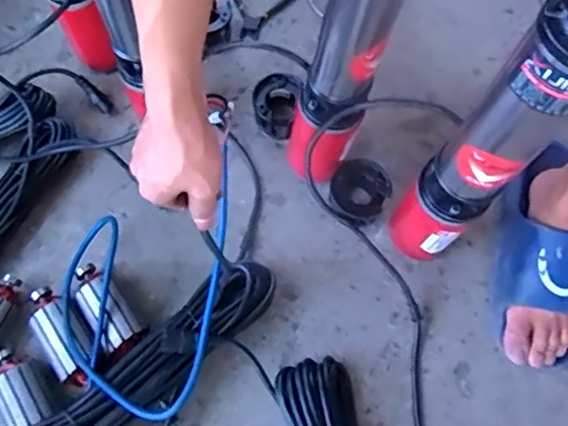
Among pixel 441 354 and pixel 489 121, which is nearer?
pixel 489 121

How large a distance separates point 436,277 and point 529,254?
0.371 ft

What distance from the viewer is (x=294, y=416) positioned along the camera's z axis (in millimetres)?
704

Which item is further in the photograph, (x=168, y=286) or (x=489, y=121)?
(x=168, y=286)

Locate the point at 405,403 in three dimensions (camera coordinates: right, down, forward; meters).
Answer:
(0.141, 0.216, 0.757)

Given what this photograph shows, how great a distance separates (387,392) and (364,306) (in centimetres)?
9.9

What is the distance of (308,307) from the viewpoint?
78.1cm

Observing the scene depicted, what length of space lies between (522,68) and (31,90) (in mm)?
642

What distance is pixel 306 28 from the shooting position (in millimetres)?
919

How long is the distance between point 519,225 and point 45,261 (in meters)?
0.608

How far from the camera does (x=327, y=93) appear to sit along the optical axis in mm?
620

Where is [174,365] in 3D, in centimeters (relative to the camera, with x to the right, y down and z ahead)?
(-12.2, 16.3, 69.2)

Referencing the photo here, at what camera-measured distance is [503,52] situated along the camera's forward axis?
927mm

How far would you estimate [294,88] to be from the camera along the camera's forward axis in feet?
2.629

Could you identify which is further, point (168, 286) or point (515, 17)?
point (515, 17)

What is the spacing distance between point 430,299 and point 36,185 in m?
0.527

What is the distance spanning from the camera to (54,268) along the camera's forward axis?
778 mm

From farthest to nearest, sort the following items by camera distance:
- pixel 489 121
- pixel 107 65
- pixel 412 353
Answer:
pixel 107 65
pixel 412 353
pixel 489 121

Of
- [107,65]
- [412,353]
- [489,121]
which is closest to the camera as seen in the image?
[489,121]

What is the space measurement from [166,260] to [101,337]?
13.3 cm

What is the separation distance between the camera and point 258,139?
84.2 cm

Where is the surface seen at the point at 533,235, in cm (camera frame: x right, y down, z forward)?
(30.3, 2.2, 76.5)

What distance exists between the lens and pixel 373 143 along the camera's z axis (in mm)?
862
